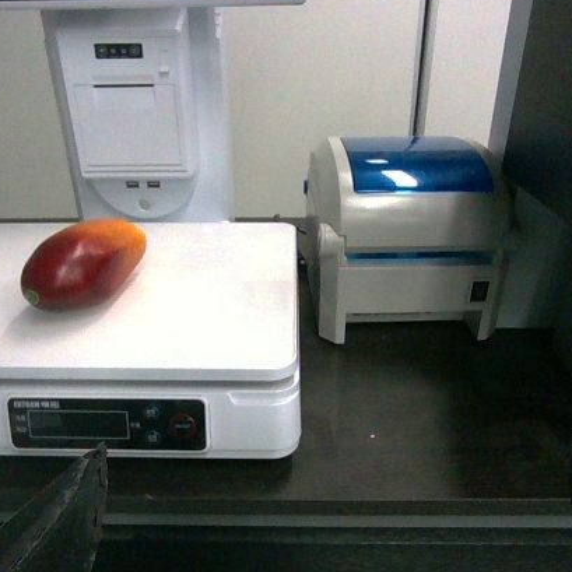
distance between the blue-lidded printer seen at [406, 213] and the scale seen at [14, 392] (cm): 34
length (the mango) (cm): 9
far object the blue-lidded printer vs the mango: blue-lidded printer
